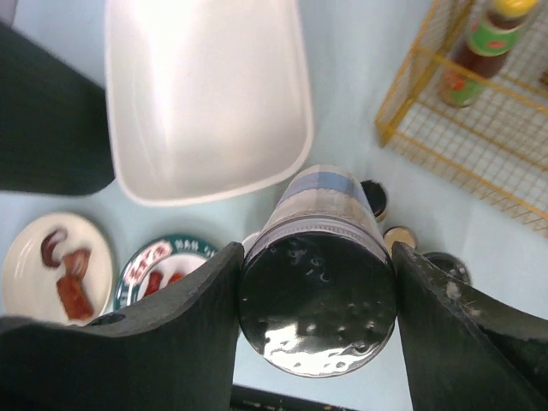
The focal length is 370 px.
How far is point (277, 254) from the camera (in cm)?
11.6
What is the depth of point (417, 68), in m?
0.41
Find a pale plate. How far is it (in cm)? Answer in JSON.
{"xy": [31, 300], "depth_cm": 57.7}
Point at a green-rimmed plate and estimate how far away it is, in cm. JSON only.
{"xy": [172, 254], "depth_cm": 53.3}
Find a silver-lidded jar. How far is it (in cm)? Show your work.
Position in the image: (316, 291)
Edge pixels: (242, 274), (392, 268)
Size in pixels = sqrt((392 - 242)^2 + (274 - 268)^2) = 150 px
Actual size ≈ 4.8 cm
Depth = focal length * actual size / size in pixels = 370 * 4.8 / 150 = 11.8 cm
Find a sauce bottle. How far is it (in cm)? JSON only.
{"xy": [479, 53], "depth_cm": 32.5}
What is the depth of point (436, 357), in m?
0.09
